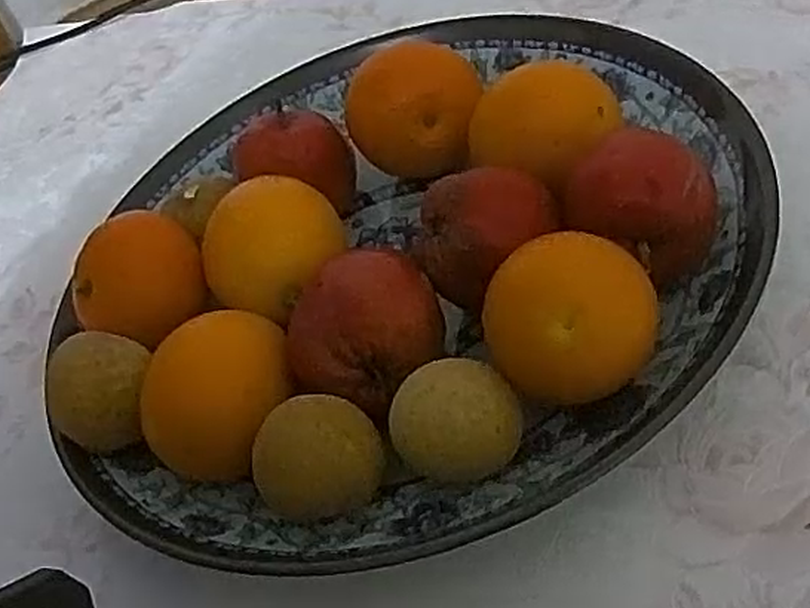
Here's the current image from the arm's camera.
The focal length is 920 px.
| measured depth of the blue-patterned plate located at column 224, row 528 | 0.172 m |
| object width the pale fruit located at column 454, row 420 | 0.024 m |
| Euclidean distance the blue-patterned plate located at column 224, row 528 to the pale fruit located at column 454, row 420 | 0.051 m |
